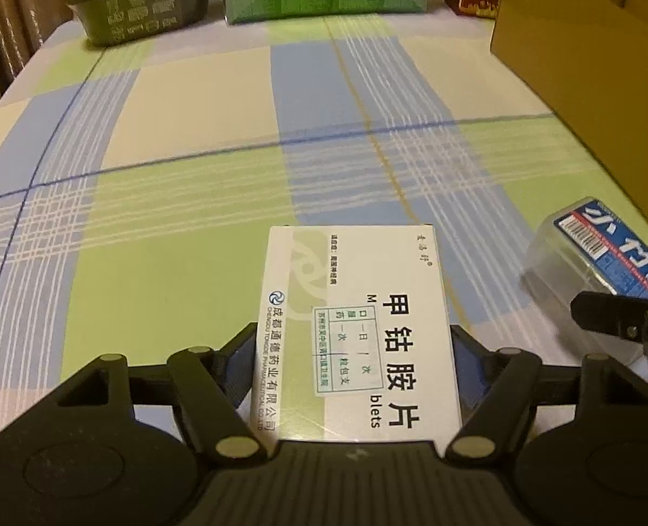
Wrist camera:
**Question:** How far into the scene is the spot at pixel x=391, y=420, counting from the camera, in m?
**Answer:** 0.12 metres

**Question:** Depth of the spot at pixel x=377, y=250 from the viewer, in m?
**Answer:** 0.16 metres

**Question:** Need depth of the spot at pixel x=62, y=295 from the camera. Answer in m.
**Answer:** 0.21 metres

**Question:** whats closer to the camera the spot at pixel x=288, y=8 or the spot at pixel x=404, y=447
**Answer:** The spot at pixel x=404, y=447

